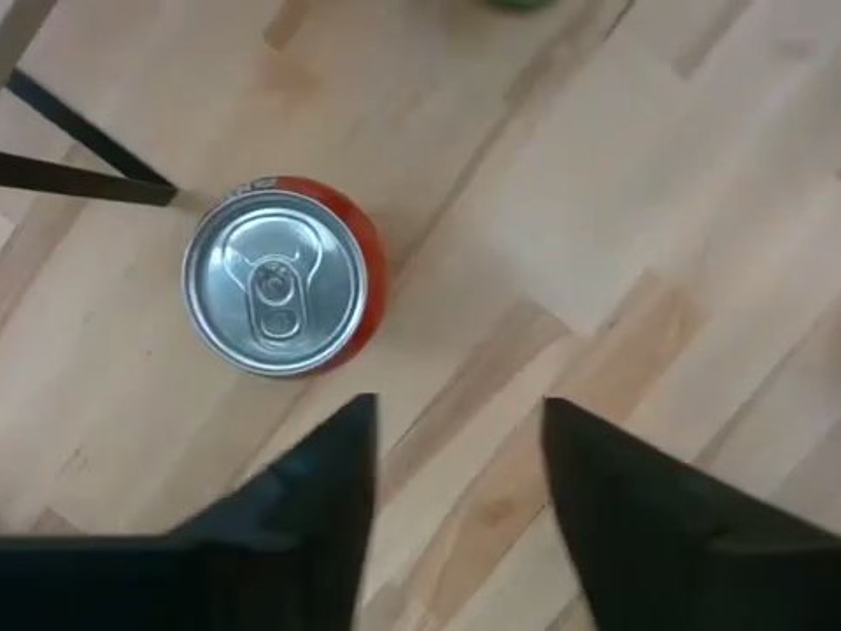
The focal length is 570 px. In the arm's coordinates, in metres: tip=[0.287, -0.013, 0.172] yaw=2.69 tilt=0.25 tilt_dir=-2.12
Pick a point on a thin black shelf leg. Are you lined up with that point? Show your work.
Thin black shelf leg: at (2, 162)
Going straight down, the gripper lands at: (422, 322)
Error right in the picture ≈ -0.124 m
Error up in the picture ≈ 0.059 m
Picture right, in the arm's axes = (cos(yaw), sin(yaw)) = (cos(2.69), sin(2.69)) = (-0.900, 0.436)
Picture up, in the arm's axes = (-sin(yaw), cos(yaw)) = (-0.436, -0.900)
Move = error right × picture right + error up × picture up = -0.124 × (-0.900, 0.436) + 0.059 × (-0.436, -0.900) = (0.086, -0.107) m
Target = tip + move = (0.287, -0.013) + (0.086, -0.107) = (0.373, -0.120) m
Length of the move = √(0.086² + (-0.107)²) = 0.137 m
Lined up (within 0.02 m)? 0.137 ≥ 0.02, so no
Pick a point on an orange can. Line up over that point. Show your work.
Orange can: at (274, 300)
Going straight down, the gripper lands at: (422, 322)
Error right in the picture ≈ -0.048 m
Error up in the picture ≈ 0.019 m
Picture right, in the arm's axes = (cos(yaw), sin(yaw)) = (cos(2.69), sin(2.69)) = (-0.900, 0.436)
Picture up, in the arm's axes = (-sin(yaw), cos(yaw)) = (-0.436, -0.900)
Move = error right × picture right + error up × picture up = -0.048 × (-0.900, 0.436) + 0.019 × (-0.436, -0.900) = (0.035, -0.038) m
Target = tip + move = (0.287, -0.013) + (0.035, -0.038) = (0.322, -0.051) m
Length of the move = √(0.035² + (-0.038)²) = 0.052 m
Lined up already (within 0.02 m)? 0.052 ≥ 0.02, so no
